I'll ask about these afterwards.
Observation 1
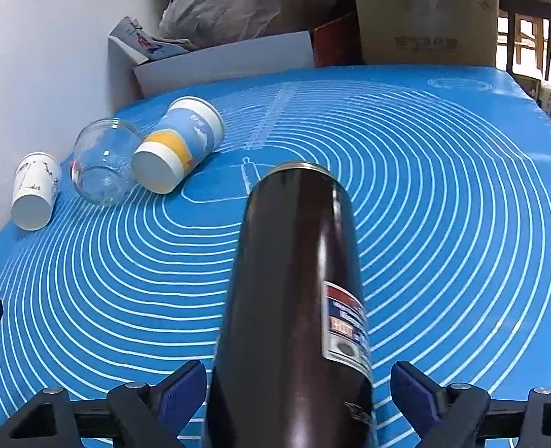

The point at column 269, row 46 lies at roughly 61cm from the camera.
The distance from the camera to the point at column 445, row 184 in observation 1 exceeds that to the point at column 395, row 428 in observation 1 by 16cm.
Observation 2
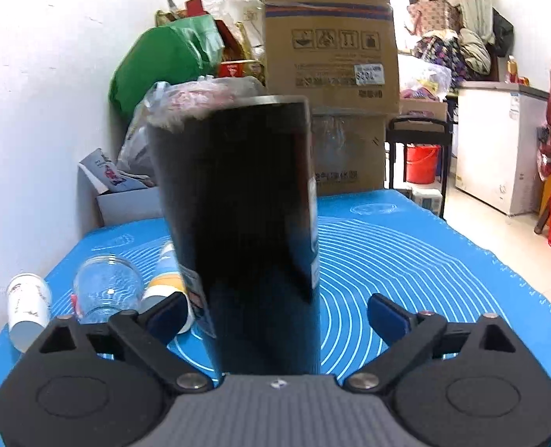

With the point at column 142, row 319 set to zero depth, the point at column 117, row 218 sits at 56cm.
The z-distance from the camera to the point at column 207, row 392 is 6cm.
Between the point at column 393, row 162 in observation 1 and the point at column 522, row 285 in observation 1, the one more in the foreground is the point at column 522, row 285 in observation 1.
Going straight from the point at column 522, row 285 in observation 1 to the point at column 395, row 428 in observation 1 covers 13cm.
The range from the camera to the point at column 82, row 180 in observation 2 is 59cm.
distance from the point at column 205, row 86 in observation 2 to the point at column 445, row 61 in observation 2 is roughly 200cm
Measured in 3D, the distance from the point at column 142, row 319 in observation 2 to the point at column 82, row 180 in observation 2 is 66cm.
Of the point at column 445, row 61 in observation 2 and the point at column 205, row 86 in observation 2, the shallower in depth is the point at column 205, row 86 in observation 2.
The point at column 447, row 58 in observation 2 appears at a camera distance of 164cm.
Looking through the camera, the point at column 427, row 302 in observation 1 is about 21cm away.
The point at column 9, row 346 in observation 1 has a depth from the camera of 25cm.
